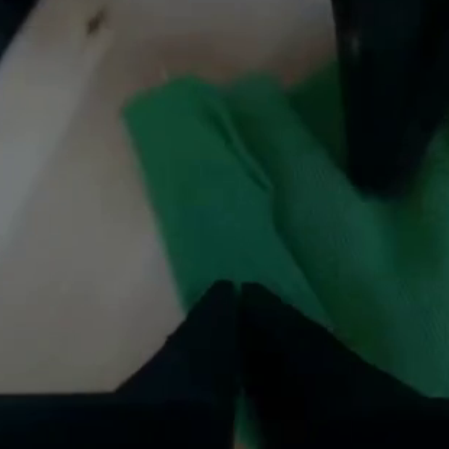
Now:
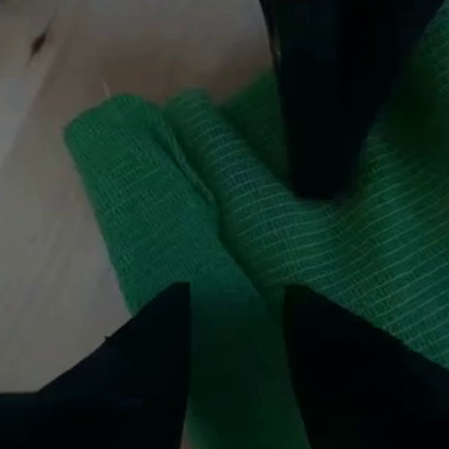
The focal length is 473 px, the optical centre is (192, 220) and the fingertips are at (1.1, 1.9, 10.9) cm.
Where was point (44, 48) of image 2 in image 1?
[100, 27]
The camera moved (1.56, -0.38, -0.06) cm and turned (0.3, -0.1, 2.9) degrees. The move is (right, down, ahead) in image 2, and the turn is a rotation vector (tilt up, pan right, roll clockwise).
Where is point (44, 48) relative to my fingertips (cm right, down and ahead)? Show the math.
Same point in image 1: (100, 27)
Lens distortion: small
Without the rotation = (100, 27) rotated by (-0.3, 0.1, -2.9) degrees = (91, 35)
Parallax in x = 91 - 44 = 47 px
Pixels from centre = 91 - 192 = -101 px
Depth = (focal length × move right - pixels from centre × move ahead) / parallax = (473 × 1.56 - (-101) × (-0.06)) / 47 = (737.88 - 6.06) / 47 = 731.82 / 47 = 15.6 cm
Right of the camera = (x - centre x) × depth / focal length = (44 - 192) × 15.6 / 473 = -4.9 cm
Down from the camera = (y - centre y) × depth / focal length = (48 - 220) × 15.6 / 473 = -5.7 cm
From the fingertips = (right, down, depth) - fingertips = (-4.9, -5.7, 15.6) - (1.1, 1.9, 10.9) = (-6.0, -7.6, 4.7) cm
If I closed now, would that point be between the fingertips? no
